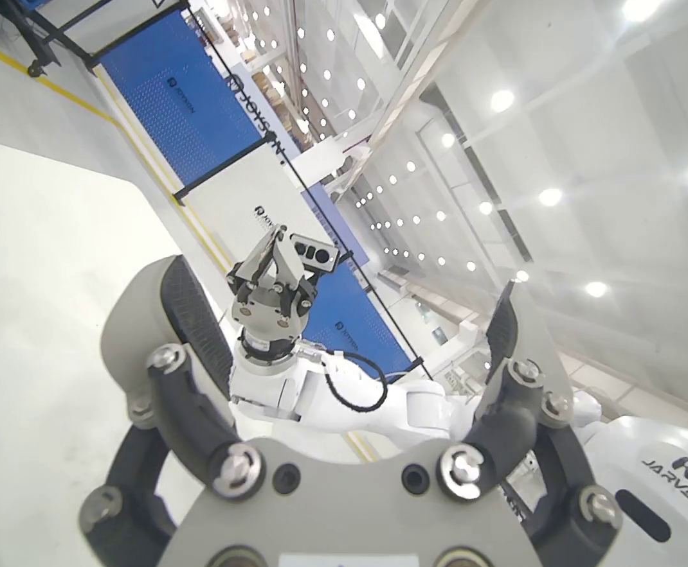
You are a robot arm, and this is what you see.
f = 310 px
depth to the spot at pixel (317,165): 5829 millimetres.
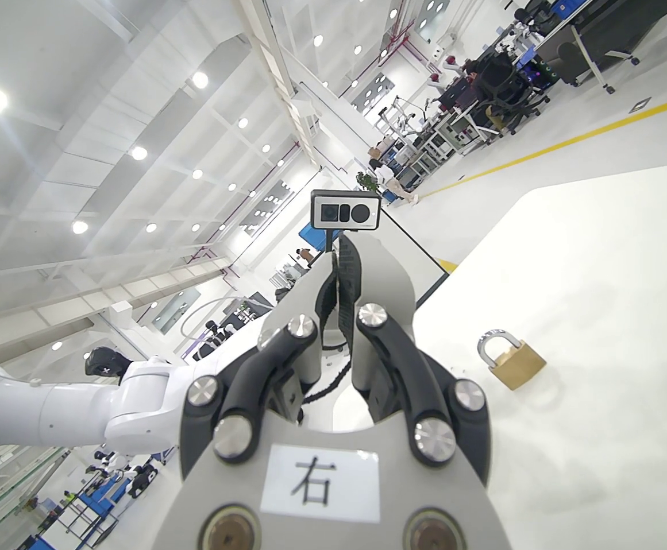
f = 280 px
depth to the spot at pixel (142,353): 5193 millimetres.
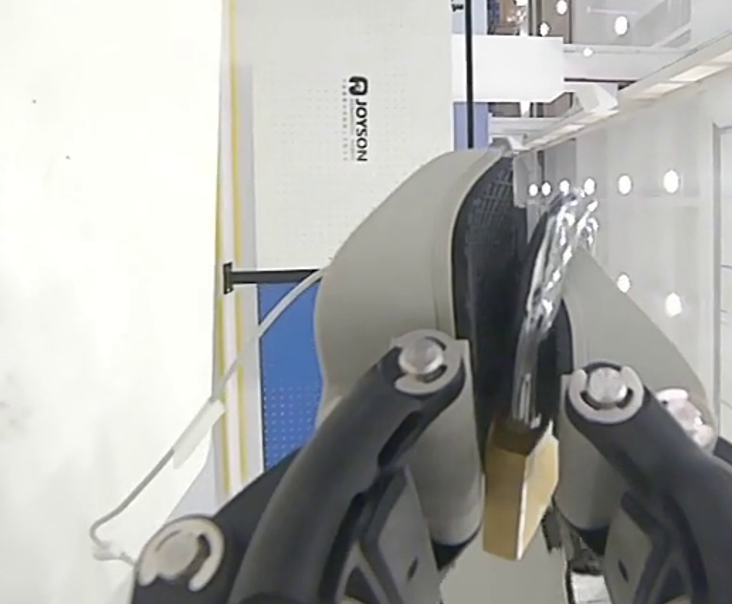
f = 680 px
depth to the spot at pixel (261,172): 3209 millimetres.
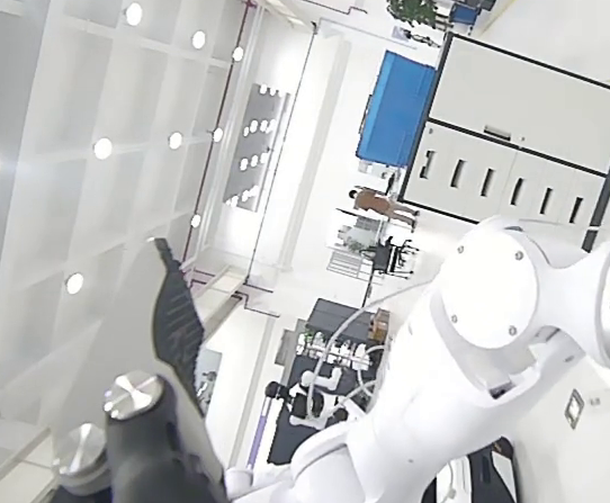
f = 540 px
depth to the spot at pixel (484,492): 2055 millimetres.
